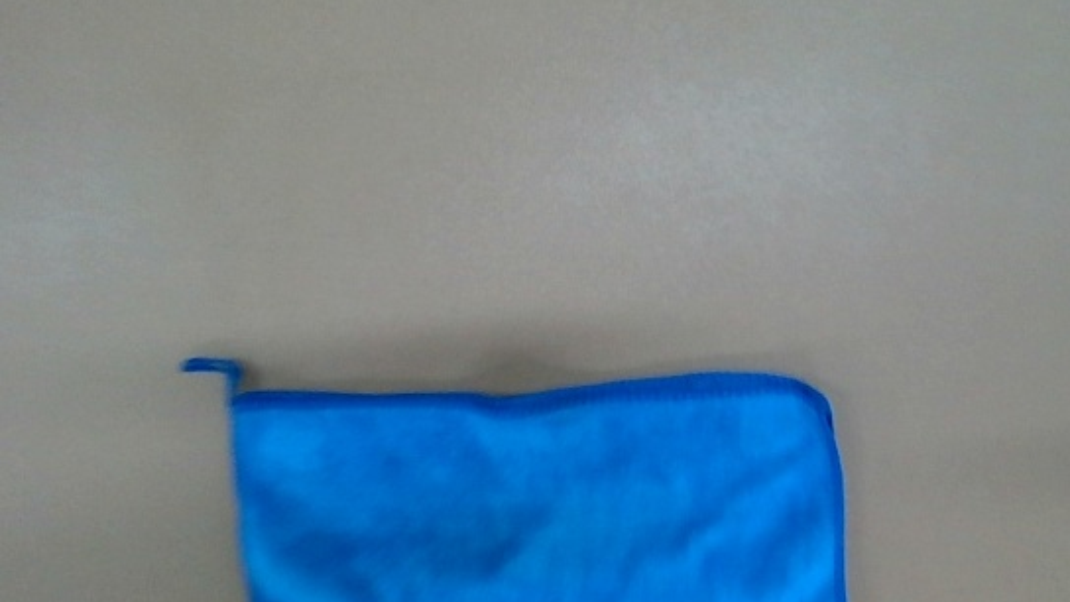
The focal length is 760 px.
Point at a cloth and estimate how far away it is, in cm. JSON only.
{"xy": [644, 524], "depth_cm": 36.9}
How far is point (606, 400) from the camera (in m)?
0.35
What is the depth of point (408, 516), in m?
0.36
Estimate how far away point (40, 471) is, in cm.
36.0
